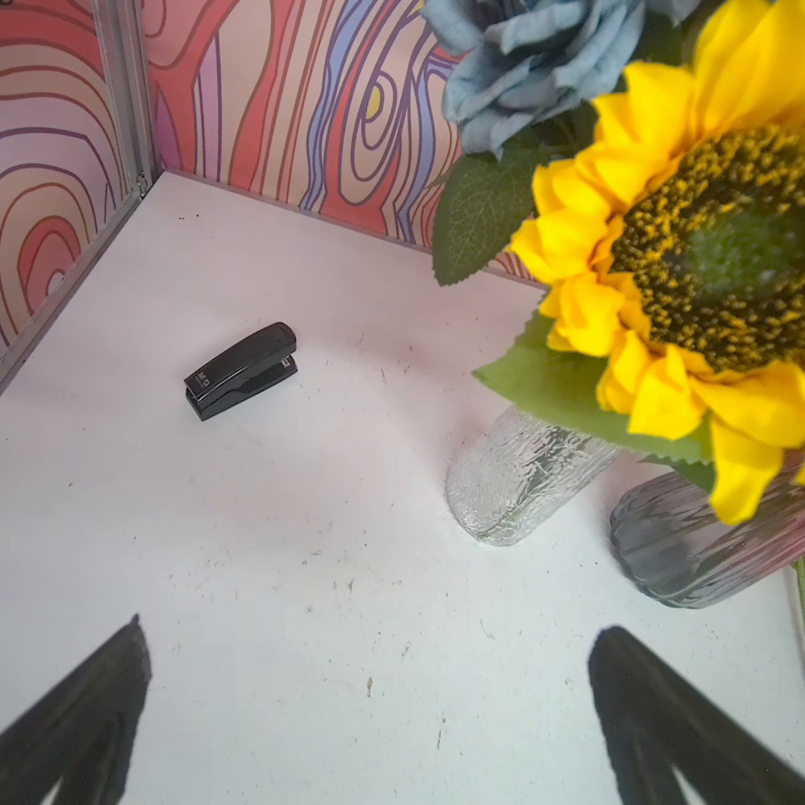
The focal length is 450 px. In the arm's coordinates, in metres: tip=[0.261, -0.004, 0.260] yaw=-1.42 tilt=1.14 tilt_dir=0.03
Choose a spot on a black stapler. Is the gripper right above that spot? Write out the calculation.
Black stapler: pixel (243, 370)
Where the gripper would land: (264, 728)
Error right in the picture ≈ -0.053 m
Error up in the picture ≈ 0.231 m
Picture right, in the arm's axes = (cos(yaw), sin(yaw)) = (cos(-1.42), sin(-1.42)) = (0.150, -0.989)
Picture up, in the arm's axes = (-sin(yaw), cos(yaw)) = (0.989, 0.150)
Move = error right * picture right + error up * picture up = -0.053 * (0.150, -0.989) + 0.231 * (0.989, 0.150) = (0.221, 0.087) m
Target = tip + move = (0.261, -0.004) + (0.221, 0.087) = (0.482, 0.083) m
Distance to move = sqrt(0.221^2 + 0.087^2) = 0.238 m
Lined up (within 0.02 m)? 0.238 >= 0.02, so no
